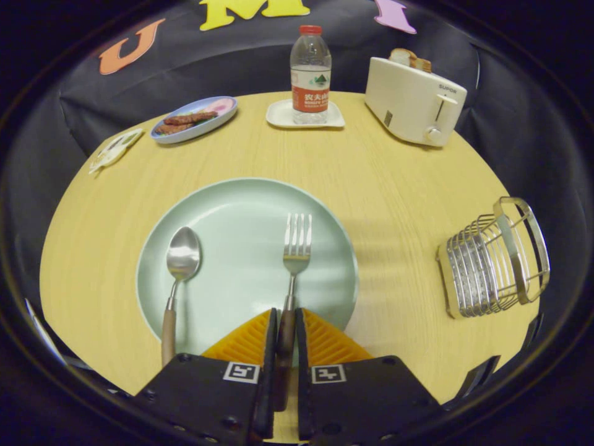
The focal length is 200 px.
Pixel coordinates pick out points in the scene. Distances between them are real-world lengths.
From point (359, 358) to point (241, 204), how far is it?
7.54 inches

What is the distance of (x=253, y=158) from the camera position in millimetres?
267

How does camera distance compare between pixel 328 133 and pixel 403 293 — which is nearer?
pixel 403 293

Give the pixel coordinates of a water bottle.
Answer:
(310, 74)

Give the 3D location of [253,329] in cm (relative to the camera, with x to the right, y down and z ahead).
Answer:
(-2.7, 7.7, 10.7)

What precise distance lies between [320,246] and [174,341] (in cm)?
16.4

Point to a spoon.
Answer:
(182, 257)

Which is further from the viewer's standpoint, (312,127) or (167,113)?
(167,113)

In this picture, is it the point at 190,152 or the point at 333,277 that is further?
the point at 190,152

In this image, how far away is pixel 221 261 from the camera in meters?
0.176

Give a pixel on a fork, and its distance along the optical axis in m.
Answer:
(296, 248), 0.180 m

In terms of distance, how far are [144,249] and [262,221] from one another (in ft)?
0.432

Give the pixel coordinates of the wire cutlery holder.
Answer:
(495, 260)

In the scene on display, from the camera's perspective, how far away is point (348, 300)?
14.0 centimetres

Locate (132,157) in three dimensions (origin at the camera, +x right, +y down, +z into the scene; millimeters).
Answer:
(-368, -174, 305)

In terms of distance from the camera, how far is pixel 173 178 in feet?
0.831

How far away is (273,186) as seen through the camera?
0.199 metres

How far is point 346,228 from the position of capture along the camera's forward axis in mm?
200

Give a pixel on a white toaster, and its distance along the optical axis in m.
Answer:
(415,99), 0.198 m

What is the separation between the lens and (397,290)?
0.159m

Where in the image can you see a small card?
(114, 150)

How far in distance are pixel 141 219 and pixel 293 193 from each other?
0.211 m

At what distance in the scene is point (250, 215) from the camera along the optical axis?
0.665ft
